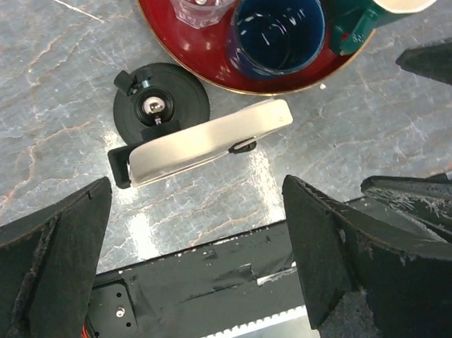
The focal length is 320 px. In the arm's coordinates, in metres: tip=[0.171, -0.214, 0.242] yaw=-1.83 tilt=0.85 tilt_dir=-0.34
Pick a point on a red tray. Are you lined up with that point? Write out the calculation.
Red tray: pixel (197, 49)
Going straight down, the gripper lands at: (183, 156)
Gap right in the image: about 0.018 m
Gap up in the image: about 0.127 m
Image right, in the arm's axes = (cos(yaw), sin(yaw)) = (cos(-1.83), sin(-1.83)) = (-0.256, -0.967)
Image up, in the arm's axes = (-sin(yaw), cos(yaw)) = (0.967, -0.256)
Move = gap right * image right + gap up * image up = 0.018 * (-0.256, -0.967) + 0.127 * (0.967, -0.256) = (0.118, -0.050) m
New position = tip + move = (0.171, -0.214) + (0.118, -0.050) = (0.289, -0.264) m
Length of the move = sqrt(0.118^2 + (-0.050)^2) = 0.128 m
Lined up (within 0.02 m)? 0.128 >= 0.02, so no
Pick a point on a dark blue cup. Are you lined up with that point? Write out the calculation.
Dark blue cup: pixel (277, 31)
Going straight down, the gripper lands at: (183, 156)
Gap right in the image: about 0.110 m
Gap up in the image: about 0.145 m
Image right, in the arm's axes = (cos(yaw), sin(yaw)) = (cos(-1.83), sin(-1.83)) = (-0.256, -0.967)
Image up, in the arm's axes = (-sin(yaw), cos(yaw)) = (0.967, -0.256)
Move = gap right * image right + gap up * image up = 0.110 * (-0.256, -0.967) + 0.145 * (0.967, -0.256) = (0.112, -0.143) m
New position = tip + move = (0.171, -0.214) + (0.112, -0.143) = (0.283, -0.357) m
Length of the move = sqrt(0.112^2 + (-0.143)^2) = 0.182 m
Lined up (within 0.02 m)? 0.182 >= 0.02, so no
